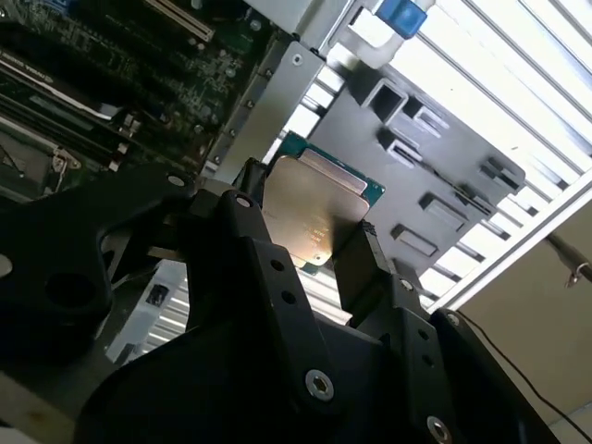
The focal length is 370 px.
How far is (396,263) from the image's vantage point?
435 mm

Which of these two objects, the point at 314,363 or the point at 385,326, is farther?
the point at 385,326

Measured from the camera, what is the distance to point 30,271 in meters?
0.060

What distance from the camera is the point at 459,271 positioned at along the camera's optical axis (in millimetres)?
464

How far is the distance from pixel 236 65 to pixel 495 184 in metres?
0.290

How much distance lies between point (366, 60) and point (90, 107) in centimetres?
18.6

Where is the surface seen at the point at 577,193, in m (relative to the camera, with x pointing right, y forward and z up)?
(0.316, 0.405, 0.031)

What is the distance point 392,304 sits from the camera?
10.6cm

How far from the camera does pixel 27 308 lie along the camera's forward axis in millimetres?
55

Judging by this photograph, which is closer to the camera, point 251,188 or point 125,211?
point 125,211

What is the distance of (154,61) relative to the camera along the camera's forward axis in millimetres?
296

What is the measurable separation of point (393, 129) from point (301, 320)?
1.025ft

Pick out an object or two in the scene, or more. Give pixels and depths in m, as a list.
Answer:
- cpu [314,207]: 0.140 m

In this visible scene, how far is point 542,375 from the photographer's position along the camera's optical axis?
6.459ft

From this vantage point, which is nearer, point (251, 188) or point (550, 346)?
point (251, 188)

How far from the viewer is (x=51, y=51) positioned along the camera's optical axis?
25.7 cm

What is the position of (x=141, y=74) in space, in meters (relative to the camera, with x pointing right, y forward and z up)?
(-0.128, 0.301, 0.122)

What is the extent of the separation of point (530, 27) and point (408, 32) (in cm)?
23.6
